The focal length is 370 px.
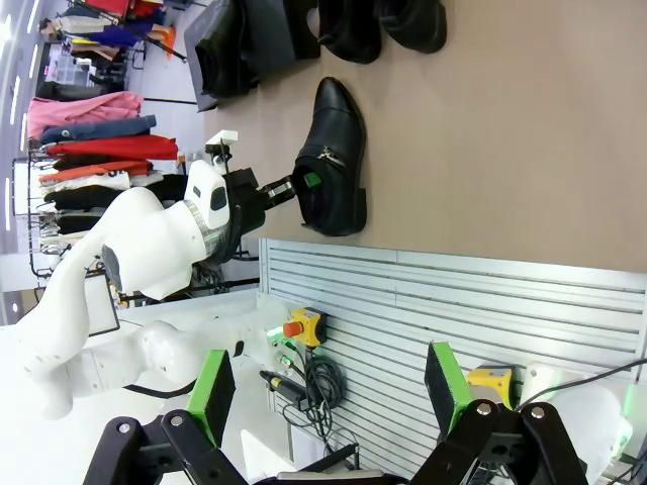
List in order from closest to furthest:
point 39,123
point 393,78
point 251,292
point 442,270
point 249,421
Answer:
1. point 393,78
2. point 442,270
3. point 249,421
4. point 251,292
5. point 39,123

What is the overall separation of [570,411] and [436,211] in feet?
1.23

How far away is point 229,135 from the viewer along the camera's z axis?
49.1 centimetres

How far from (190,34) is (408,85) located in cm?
67.1

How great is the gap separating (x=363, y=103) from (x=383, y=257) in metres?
0.32

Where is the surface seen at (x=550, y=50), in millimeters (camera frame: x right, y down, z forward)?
(274, -241, 335)

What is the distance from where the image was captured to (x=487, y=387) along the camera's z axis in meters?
0.51

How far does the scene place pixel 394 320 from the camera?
29.39 inches

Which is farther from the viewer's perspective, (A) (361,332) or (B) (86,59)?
(B) (86,59)

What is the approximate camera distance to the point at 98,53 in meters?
3.74

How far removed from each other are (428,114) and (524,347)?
0.40 meters

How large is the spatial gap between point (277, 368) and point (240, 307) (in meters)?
0.36

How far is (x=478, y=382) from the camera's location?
54.4cm

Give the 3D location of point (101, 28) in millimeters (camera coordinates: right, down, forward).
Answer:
(-2577, -2580, 3180)

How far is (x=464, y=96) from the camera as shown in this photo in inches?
17.29

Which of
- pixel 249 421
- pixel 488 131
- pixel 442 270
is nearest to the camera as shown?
pixel 488 131

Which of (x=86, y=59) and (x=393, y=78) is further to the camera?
(x=86, y=59)

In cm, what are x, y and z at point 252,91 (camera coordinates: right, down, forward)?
(-17.0, -38.3, 82.5)

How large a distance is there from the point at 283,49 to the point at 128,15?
453.9cm

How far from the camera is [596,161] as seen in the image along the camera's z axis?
12.66 inches

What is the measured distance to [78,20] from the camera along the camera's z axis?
9.556 ft

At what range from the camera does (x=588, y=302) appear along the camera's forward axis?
0.45m

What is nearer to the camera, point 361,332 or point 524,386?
point 524,386
